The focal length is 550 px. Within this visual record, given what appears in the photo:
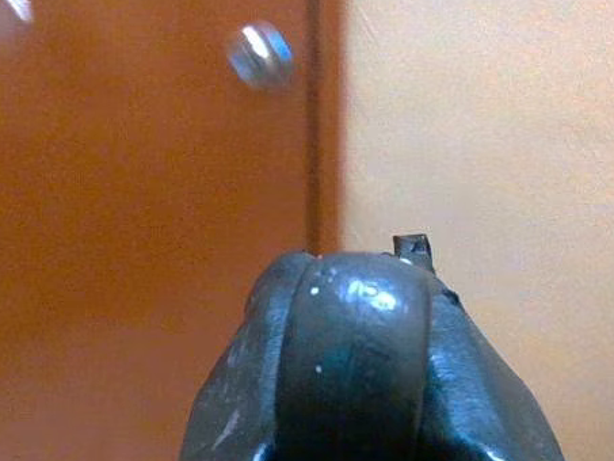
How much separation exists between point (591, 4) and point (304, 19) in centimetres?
26.7

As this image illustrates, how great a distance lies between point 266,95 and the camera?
0.602 metres

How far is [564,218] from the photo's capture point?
566 millimetres

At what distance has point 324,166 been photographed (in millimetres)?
627

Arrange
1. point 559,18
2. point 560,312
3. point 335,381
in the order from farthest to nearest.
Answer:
point 560,312 > point 559,18 > point 335,381

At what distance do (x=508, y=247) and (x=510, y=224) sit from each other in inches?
1.02

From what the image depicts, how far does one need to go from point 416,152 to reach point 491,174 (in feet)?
0.263

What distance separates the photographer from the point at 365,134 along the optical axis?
1.982 feet

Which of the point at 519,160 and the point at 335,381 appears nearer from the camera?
the point at 335,381

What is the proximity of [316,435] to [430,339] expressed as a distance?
0.018 meters

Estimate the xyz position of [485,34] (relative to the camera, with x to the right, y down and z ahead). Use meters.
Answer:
(0.172, -0.189, 0.534)

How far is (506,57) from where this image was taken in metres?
0.534

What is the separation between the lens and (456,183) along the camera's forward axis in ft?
1.926

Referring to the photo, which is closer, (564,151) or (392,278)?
(392,278)

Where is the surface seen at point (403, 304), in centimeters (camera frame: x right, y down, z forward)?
(1.1, 0.8, 6.1)

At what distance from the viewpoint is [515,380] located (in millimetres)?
68

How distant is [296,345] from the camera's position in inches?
2.36

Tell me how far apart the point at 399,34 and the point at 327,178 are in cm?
17.1

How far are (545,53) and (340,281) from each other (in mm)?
540

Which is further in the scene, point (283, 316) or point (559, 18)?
point (559, 18)

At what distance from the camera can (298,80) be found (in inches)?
23.13

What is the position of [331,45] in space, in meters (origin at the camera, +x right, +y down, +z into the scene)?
(0.025, -0.191, 0.571)

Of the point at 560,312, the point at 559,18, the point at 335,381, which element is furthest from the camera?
the point at 560,312
